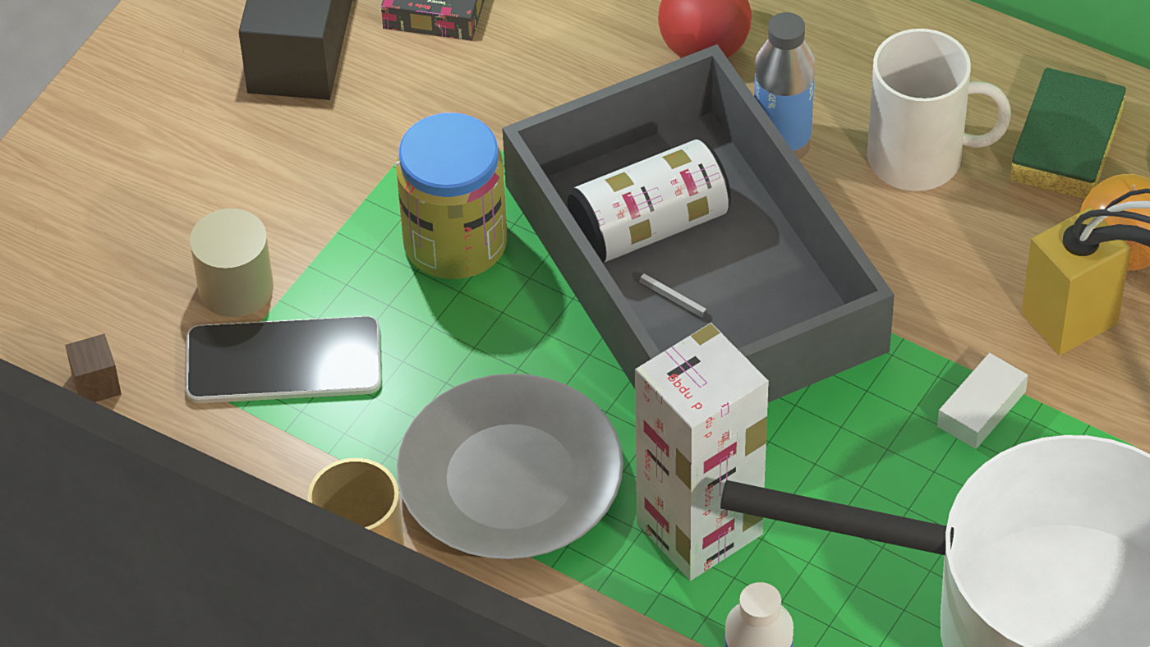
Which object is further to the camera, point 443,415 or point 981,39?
point 981,39

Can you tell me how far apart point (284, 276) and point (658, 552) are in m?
0.412

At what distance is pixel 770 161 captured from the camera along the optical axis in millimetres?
2884

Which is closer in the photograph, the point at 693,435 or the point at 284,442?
the point at 693,435

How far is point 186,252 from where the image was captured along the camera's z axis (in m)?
2.898

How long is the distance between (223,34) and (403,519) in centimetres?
54.2

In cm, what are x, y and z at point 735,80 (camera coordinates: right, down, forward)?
(13.3, -20.2, 290.1)

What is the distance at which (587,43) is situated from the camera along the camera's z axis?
119.33 inches

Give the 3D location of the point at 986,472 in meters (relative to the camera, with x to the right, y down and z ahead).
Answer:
(0.309, 0.112, 2.615)

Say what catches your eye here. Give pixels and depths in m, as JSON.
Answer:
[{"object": "plate", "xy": [509, 465], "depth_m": 2.753}, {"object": "bottle", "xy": [787, 80], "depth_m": 2.861}]

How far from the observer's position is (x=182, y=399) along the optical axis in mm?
2805

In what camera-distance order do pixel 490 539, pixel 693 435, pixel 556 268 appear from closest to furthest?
pixel 693 435
pixel 490 539
pixel 556 268

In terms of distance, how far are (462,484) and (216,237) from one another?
292 millimetres

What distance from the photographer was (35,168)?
2957 millimetres

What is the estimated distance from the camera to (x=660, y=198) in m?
2.842

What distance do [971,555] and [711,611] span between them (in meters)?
0.205

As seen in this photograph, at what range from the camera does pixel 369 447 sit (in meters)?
2.772

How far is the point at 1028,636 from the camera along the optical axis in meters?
2.647
